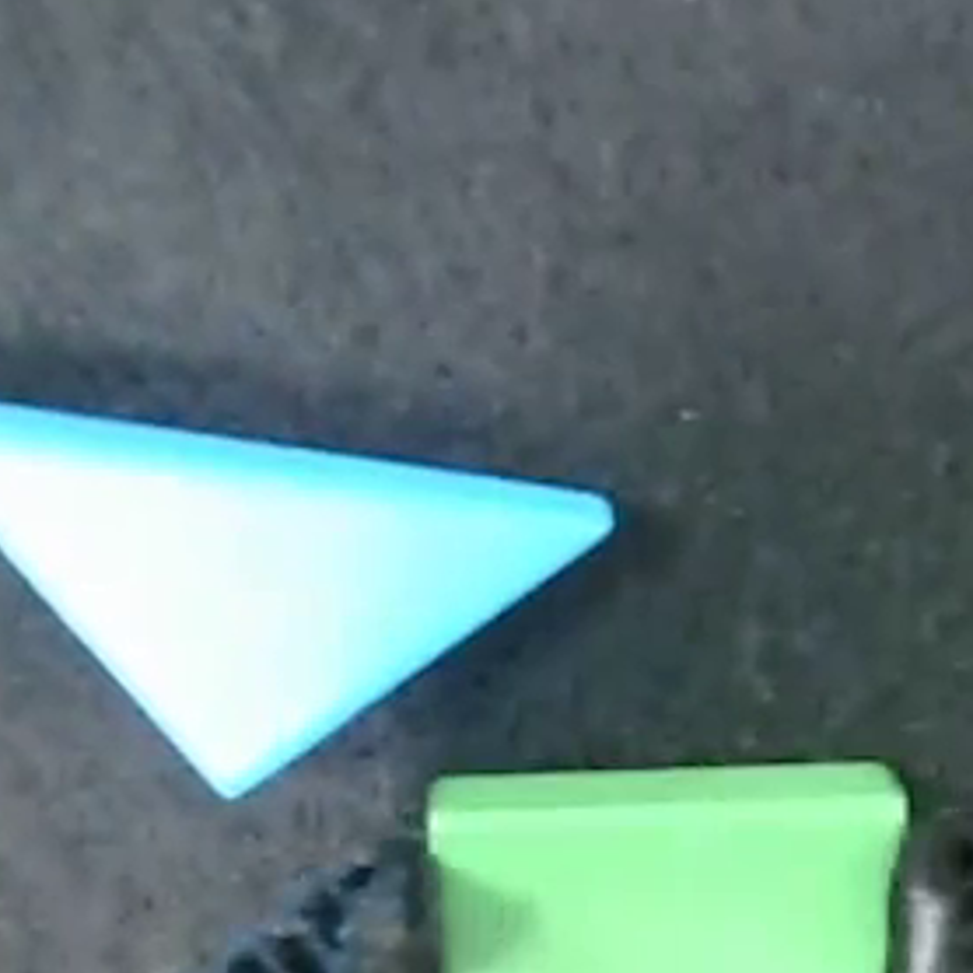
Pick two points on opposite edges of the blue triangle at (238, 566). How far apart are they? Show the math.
Physical size ≈ 2.4 cm
Opposite edges: (206, 779), (257, 444)
Apparent size = √((257 - 206)² + (779 - 444)²) = 339 px
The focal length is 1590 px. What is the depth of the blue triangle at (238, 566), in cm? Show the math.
Distance from the camera = focal length × physical size / apparent size = 1590 × 2.4 / 339 = 11.3 cm
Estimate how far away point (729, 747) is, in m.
0.122
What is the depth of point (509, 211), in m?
0.108
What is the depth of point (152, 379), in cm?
11.1
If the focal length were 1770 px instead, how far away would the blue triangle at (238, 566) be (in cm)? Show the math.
Distance from the camera = focal length × physical size / apparent size = 1770 × 2.4 / 339 = 12.5 cm
